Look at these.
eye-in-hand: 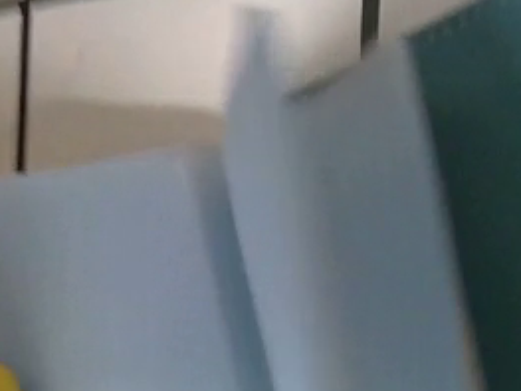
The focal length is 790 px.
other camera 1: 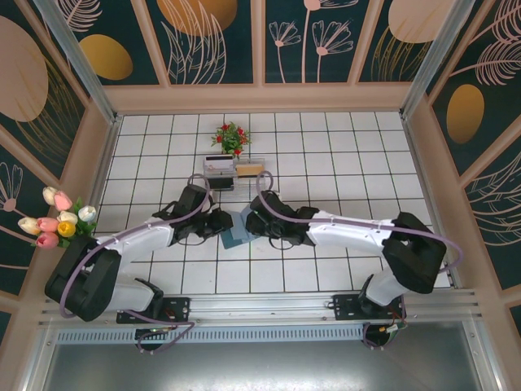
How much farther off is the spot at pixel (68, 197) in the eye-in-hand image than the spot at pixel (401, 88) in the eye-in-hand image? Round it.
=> By about 3 centimetres.
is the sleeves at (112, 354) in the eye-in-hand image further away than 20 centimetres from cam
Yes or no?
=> No
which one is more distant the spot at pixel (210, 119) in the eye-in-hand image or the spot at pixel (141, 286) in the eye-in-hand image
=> I think the spot at pixel (210, 119) in the eye-in-hand image.
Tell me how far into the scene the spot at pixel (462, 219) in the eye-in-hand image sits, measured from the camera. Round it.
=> I'd say 14 centimetres.
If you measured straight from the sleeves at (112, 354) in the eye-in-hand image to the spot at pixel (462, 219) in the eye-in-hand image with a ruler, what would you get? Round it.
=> 8 centimetres
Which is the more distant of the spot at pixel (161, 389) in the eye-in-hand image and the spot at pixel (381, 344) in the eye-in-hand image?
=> I think the spot at pixel (161, 389) in the eye-in-hand image.
